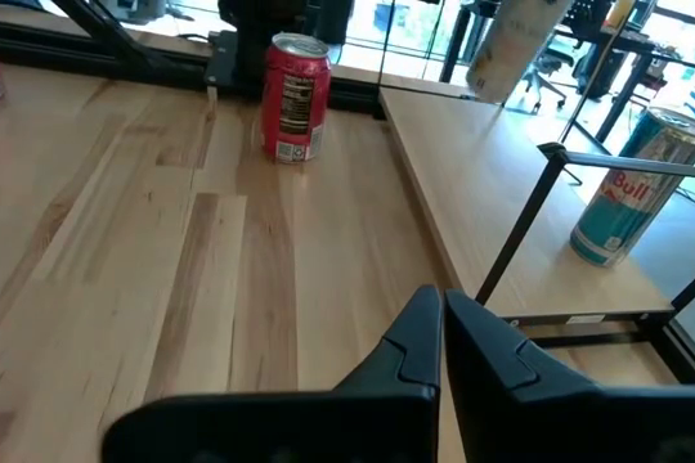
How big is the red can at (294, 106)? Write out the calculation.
True size: about 12.6 cm
Edge pixels: (290, 161), (301, 35)
Size in the image = sqrt((301 - 290)^2 + (161 - 35)^2) = 126 px
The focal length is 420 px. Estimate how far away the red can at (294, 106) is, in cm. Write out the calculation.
Distance from the camera = focal length * true size / size in the image = 420 * 12.6 / 126 = 42.0 cm
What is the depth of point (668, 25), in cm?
371.7
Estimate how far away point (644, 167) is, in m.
0.226
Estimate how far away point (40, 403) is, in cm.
22.6
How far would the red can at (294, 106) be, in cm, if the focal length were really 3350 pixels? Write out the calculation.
Distance from the camera = focal length * true size / size in the image = 3350 * 12.6 / 126 = 335.0 cm
